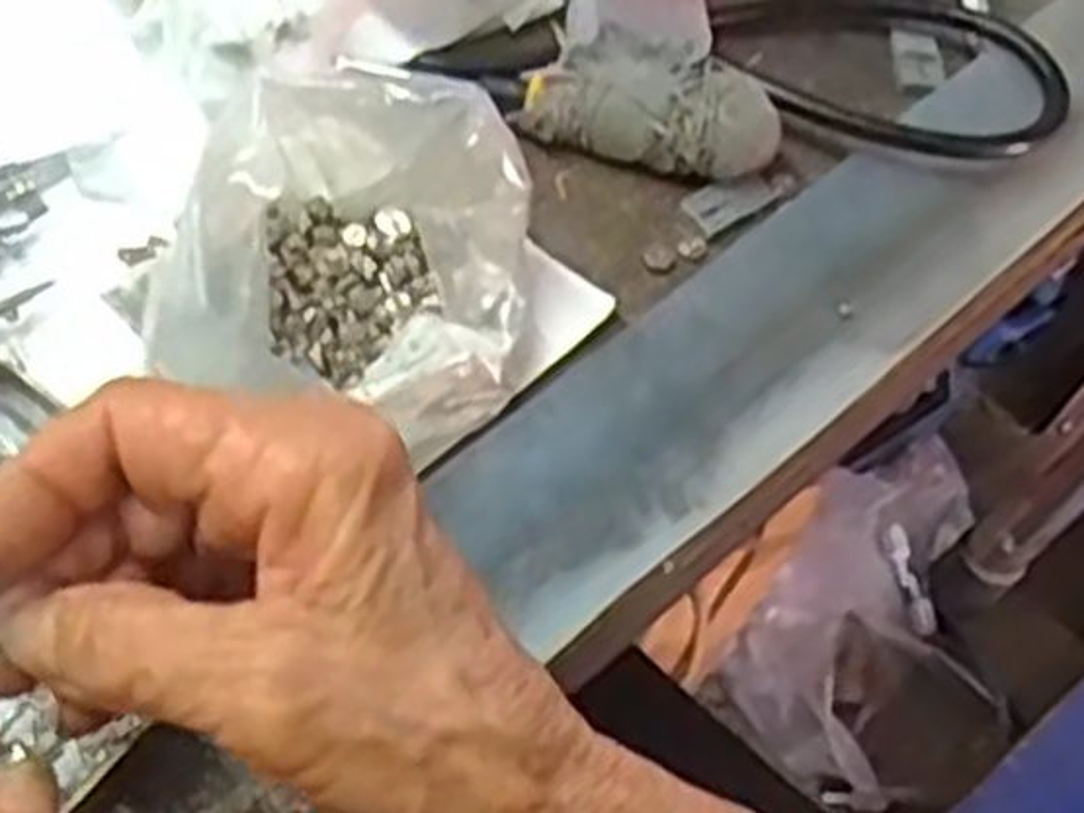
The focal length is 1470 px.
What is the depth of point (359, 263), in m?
0.327
